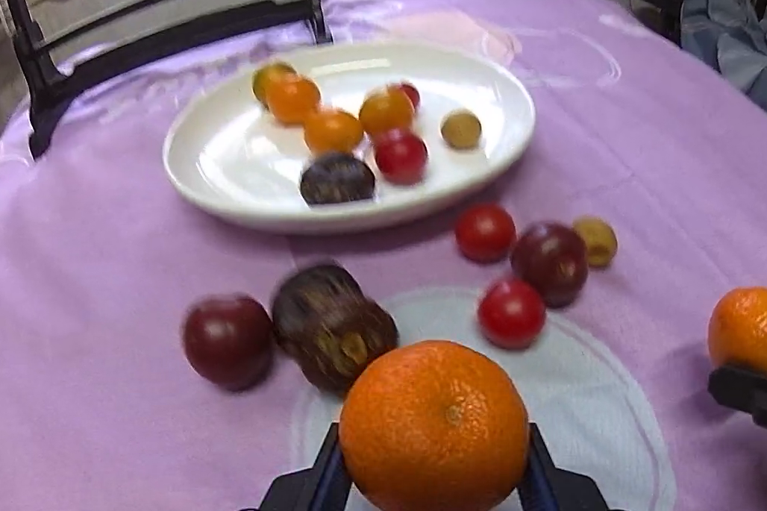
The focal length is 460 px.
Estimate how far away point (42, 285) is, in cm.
22.6
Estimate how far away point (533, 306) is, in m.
0.197
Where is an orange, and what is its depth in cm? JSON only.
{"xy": [432, 423], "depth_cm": 9.2}
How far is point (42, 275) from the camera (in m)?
0.231
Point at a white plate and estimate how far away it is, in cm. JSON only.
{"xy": [237, 163], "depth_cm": 28.5}
